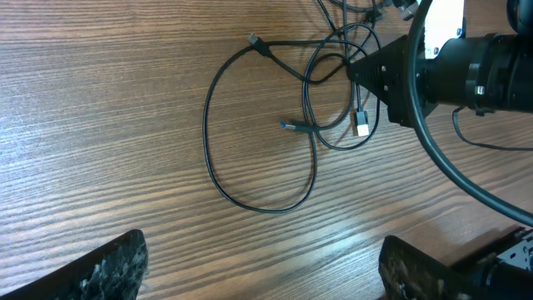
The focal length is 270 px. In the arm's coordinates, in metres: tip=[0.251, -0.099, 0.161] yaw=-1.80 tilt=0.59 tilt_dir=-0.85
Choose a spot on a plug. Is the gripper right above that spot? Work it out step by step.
Plug: at (361, 116)
Spot straight below the gripper: (198, 187)
Offset right in the picture: about 0.192 m
Offset up in the picture: about 0.080 m
Picture right, in the arm's axes = (cos(yaw), sin(yaw)) = (cos(-1.80), sin(-1.80)) = (-0.227, -0.974)
Picture up, in the arm's axes = (-sin(yaw), cos(yaw)) = (0.974, -0.227)
Move = offset right * picture right + offset up * picture up = 0.192 * (-0.227, -0.974) + 0.080 * (0.974, -0.227) = (0.034, -0.205) m
Target = tip + move = (0.251, -0.099) + (0.034, -0.205) = (0.285, -0.304) m
Distance to move = sqrt(0.034^2 + (-0.205)^2) = 0.208 m
Lined up (within 0.02 m)? 0.208 >= 0.02, so no
